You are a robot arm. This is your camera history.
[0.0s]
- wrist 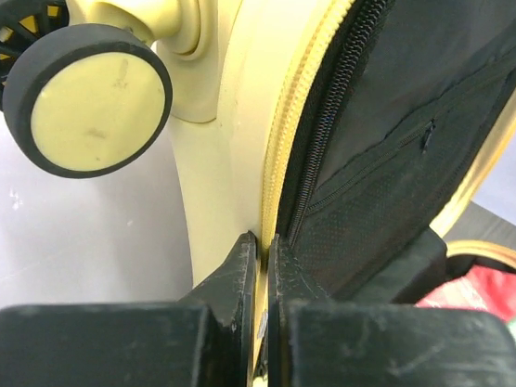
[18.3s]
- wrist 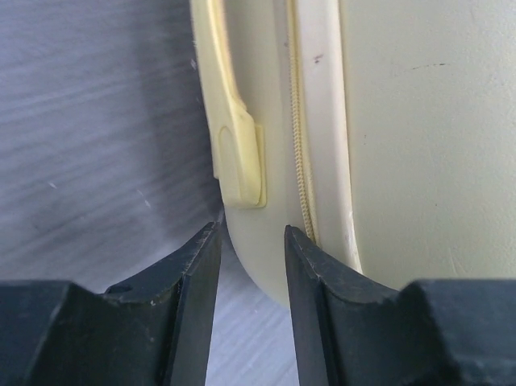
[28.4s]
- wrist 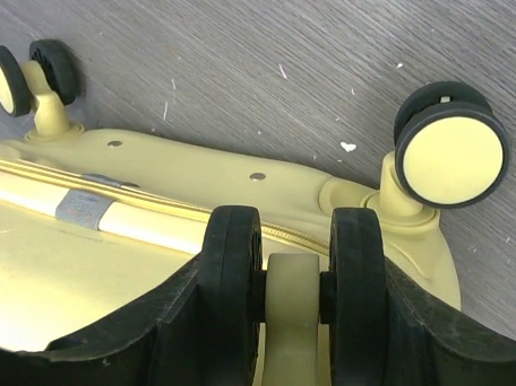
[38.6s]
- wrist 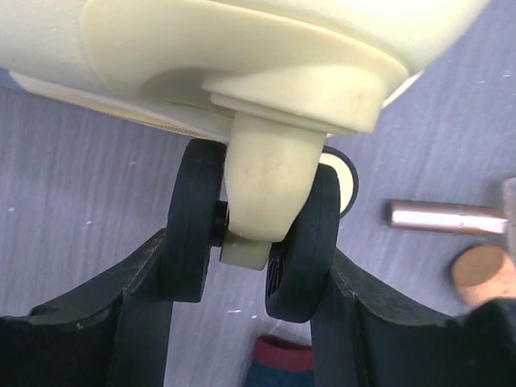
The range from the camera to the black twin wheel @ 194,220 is 0.108 meters.
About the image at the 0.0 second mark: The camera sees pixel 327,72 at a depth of 0.123 meters.
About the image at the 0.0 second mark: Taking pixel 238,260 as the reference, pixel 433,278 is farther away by 0.340 meters.
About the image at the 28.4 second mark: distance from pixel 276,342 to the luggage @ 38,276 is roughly 0.165 meters
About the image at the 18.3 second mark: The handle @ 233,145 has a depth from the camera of 0.141 meters.
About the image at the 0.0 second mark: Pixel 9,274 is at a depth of 0.243 meters.
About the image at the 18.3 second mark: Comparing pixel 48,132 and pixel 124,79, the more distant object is pixel 124,79.
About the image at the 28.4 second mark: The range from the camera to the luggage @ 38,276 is 0.240 meters.
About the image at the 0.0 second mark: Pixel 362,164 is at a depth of 0.222 meters.
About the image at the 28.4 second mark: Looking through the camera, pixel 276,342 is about 0.127 meters away.
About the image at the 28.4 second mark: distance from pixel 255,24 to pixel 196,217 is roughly 0.131 meters
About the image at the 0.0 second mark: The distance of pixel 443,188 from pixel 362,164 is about 0.237 meters.
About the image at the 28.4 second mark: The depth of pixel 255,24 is 0.285 meters.
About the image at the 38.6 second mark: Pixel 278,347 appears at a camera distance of 0.301 meters.
